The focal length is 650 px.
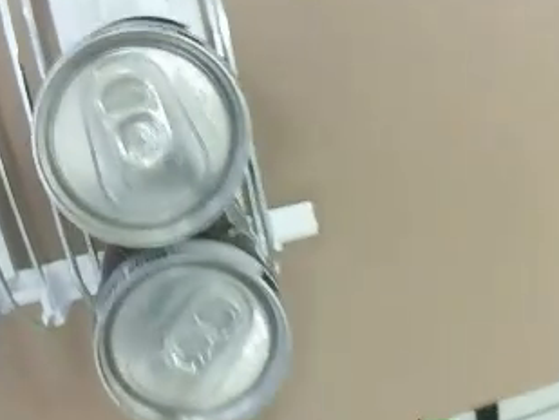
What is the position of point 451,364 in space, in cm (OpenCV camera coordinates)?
(10.1, 8.8, 36.4)

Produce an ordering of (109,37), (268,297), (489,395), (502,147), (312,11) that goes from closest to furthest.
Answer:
(109,37), (268,297), (312,11), (502,147), (489,395)

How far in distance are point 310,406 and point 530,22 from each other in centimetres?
24.1

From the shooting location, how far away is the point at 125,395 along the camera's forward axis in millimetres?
173

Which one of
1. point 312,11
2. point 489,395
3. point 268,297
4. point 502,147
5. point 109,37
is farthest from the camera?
point 489,395

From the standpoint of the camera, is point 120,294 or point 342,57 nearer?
point 120,294

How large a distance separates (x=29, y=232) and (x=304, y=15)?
16.7 centimetres

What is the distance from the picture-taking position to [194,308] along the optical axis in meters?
0.17

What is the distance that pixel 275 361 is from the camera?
176mm

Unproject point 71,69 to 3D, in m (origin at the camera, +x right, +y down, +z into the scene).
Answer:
(-0.050, -0.035, 0.151)

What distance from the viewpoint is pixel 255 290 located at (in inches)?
6.72

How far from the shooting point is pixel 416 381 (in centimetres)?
36.2

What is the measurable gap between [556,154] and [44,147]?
28.4 cm

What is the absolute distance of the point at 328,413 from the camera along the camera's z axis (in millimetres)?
357

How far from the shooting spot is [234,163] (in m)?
0.16

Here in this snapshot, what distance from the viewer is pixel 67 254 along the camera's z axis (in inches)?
11.94

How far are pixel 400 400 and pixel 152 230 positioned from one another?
0.25m

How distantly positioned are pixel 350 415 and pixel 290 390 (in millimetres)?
41

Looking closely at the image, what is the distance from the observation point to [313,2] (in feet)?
0.98

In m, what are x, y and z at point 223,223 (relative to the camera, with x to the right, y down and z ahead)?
(-0.016, 0.004, 0.192)

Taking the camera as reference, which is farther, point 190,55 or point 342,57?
point 342,57
